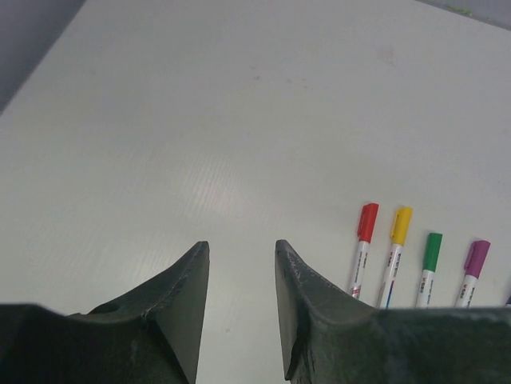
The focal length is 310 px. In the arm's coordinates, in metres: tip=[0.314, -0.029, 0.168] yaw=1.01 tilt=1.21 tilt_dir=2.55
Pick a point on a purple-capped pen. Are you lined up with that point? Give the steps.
Purple-capped pen: at (477, 252)
Spot straight below the gripper: (234, 281)
Error right in the picture ≈ 0.242 m
Error up in the picture ≈ 0.029 m
Picture right, in the arm's axes = (cos(yaw), sin(yaw)) = (cos(1.01), sin(1.01)) = (0.532, 0.847)
Picture up, in the arm's axes = (-sin(yaw), cos(yaw)) = (-0.847, 0.532)
Move = error right * picture right + error up * picture up = 0.242 * (0.532, 0.847) + 0.029 * (-0.847, 0.532) = (0.104, 0.220) m
Target = tip + move = (0.314, -0.029) + (0.104, 0.220) = (0.418, 0.191) m
Distance to move = sqrt(0.104^2 + 0.220^2) = 0.243 m
Lined up (within 0.02 m)? 0.243 >= 0.02, so no
